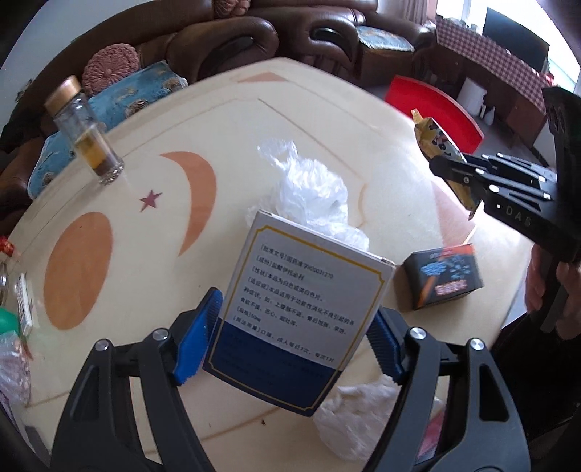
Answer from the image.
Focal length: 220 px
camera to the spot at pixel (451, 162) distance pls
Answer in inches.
5.5 inches
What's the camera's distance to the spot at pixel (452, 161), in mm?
138 millimeters
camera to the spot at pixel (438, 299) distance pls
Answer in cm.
16.0 centimeters
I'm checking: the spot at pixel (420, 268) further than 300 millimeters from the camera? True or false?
false
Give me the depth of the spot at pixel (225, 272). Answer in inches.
8.3 inches
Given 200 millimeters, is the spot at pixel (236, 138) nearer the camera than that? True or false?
false
